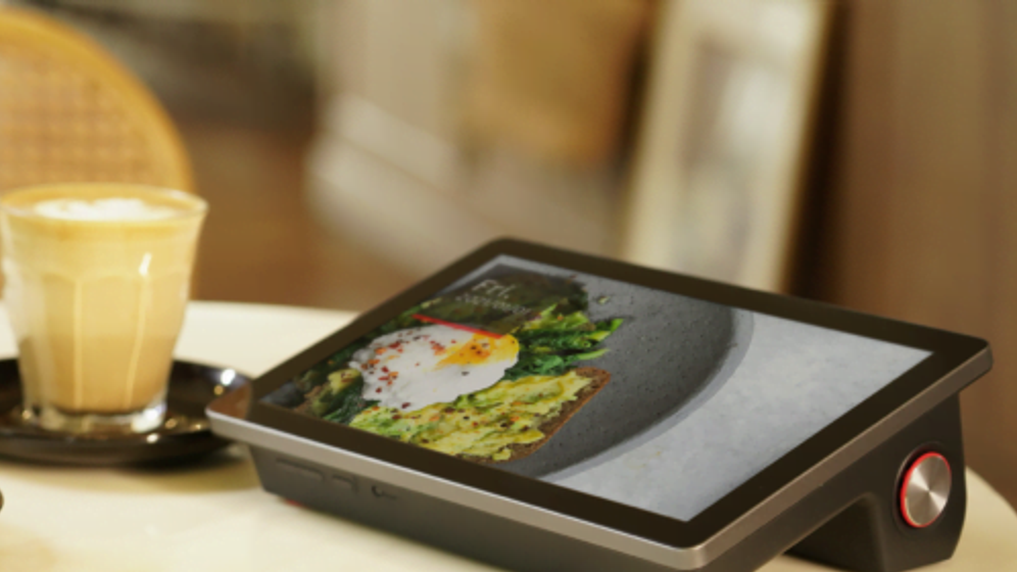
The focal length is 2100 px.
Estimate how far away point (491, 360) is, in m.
0.76
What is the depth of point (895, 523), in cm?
70.4
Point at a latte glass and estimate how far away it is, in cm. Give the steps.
Location: (97, 299)
Endpoints: (92, 434), (101, 184)
Apparent size = √((101 − 92)² + (434 − 184)²) = 250 px
Real size ≈ 9.9 cm
Distance from the camera = focal length × real size ÷ apparent size = 2100 × 9.9 ÷ 250 = 83.2 cm
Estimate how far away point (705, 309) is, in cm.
75.0
